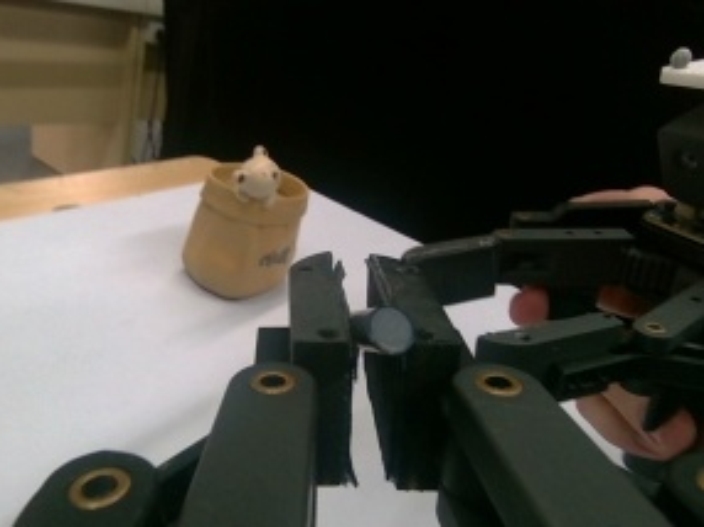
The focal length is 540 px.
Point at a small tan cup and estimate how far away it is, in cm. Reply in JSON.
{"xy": [242, 240], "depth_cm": 36.0}
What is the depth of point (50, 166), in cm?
208.5
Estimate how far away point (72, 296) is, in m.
0.341
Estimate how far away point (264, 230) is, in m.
0.362
